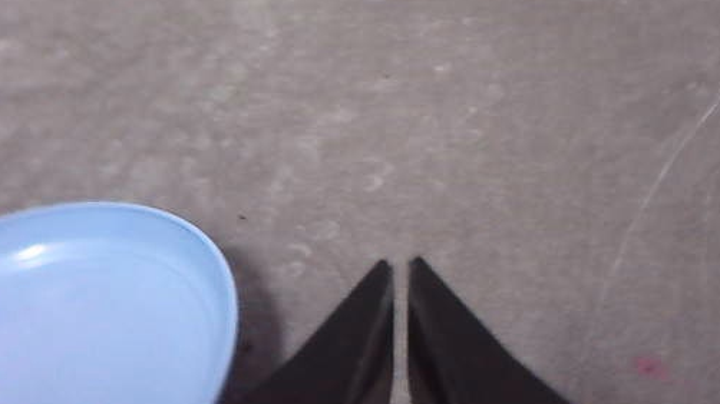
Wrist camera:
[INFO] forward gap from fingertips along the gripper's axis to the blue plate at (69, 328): 13 centimeters
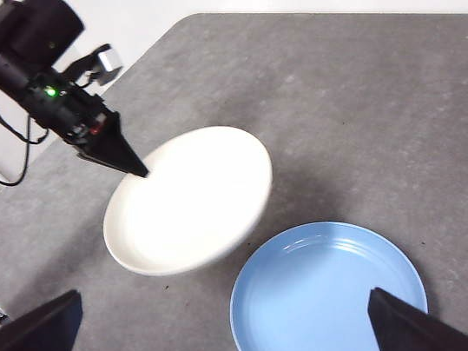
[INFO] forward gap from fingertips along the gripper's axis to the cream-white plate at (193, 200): 31 centimeters
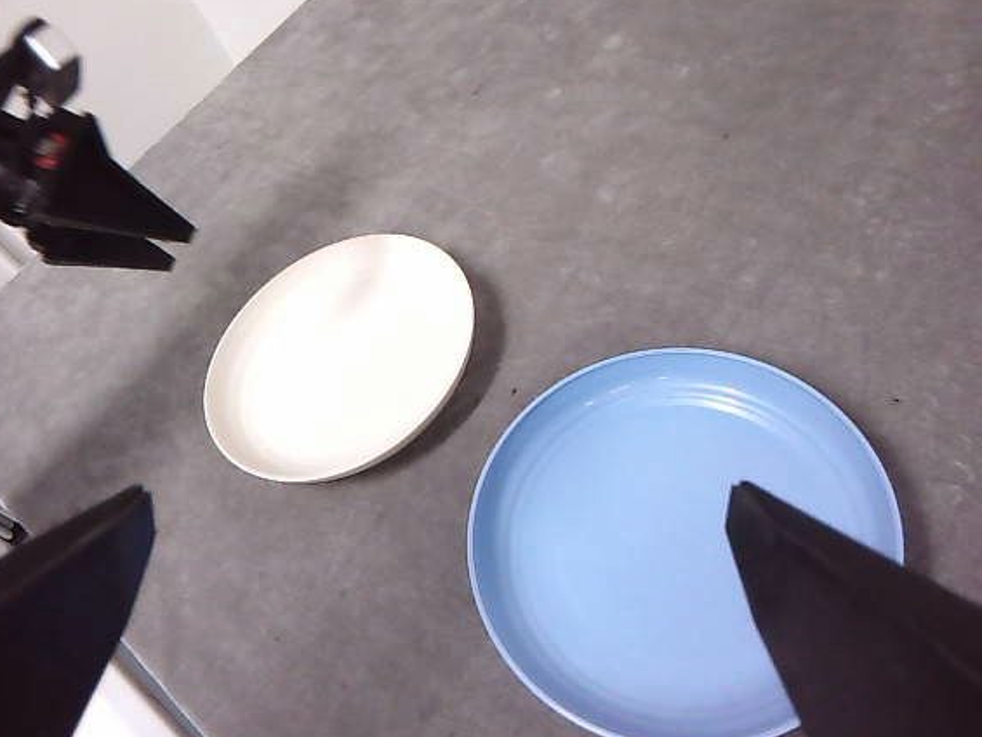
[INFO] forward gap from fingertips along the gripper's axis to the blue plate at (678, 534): 22 centimeters
